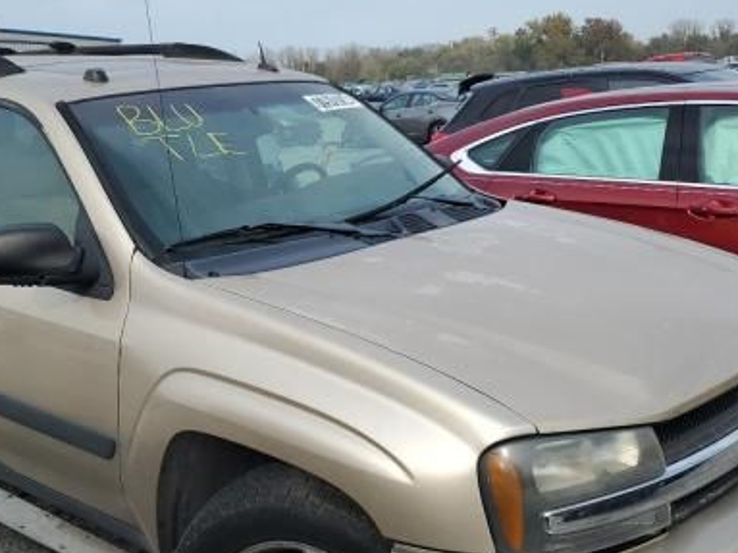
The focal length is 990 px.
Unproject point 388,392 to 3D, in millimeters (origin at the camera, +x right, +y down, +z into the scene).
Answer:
(41, 248, 2128)

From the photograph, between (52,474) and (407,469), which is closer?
(407,469)

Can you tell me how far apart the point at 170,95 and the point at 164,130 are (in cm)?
21

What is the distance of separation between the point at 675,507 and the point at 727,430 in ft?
0.81

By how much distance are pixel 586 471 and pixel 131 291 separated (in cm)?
128

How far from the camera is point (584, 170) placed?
5503mm

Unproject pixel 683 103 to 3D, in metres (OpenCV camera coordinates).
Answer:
(1.58, -0.87, 5.27)

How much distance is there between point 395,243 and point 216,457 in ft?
2.85

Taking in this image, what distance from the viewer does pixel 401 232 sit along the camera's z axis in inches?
122

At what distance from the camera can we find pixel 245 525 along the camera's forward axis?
2327 mm

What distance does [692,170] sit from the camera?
5141 millimetres

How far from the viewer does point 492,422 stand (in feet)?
6.64

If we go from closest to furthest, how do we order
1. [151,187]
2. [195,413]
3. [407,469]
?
1. [407,469]
2. [195,413]
3. [151,187]

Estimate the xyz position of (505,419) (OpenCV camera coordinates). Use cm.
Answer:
(28, 29, 203)

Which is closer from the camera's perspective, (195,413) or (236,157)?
(195,413)

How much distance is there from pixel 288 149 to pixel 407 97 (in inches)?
791

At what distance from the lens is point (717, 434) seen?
2.31 m

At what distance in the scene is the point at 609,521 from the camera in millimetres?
2068

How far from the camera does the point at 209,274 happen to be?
2.63 metres

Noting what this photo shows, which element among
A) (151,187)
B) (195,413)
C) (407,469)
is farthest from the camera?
(151,187)

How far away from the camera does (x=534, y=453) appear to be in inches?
79.6

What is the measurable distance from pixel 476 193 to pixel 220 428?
66.8 inches
